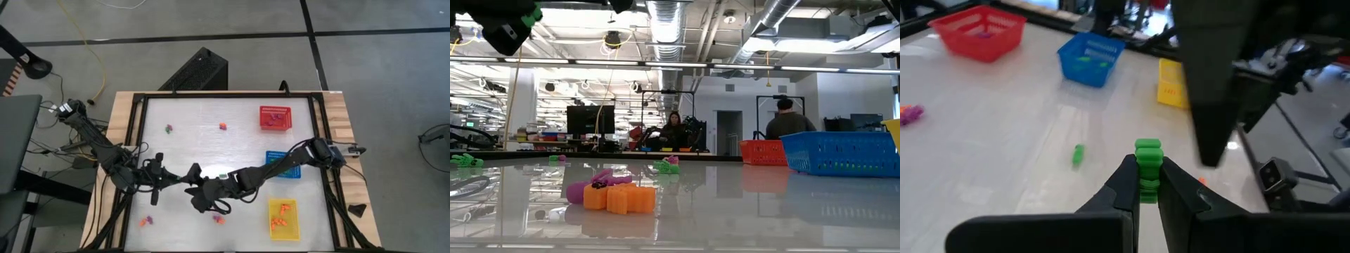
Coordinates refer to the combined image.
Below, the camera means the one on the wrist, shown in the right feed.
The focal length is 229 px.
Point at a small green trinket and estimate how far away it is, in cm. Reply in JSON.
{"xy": [1147, 169], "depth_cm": 10.1}
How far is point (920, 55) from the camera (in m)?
0.437
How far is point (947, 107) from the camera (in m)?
0.359
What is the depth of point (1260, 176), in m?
0.397
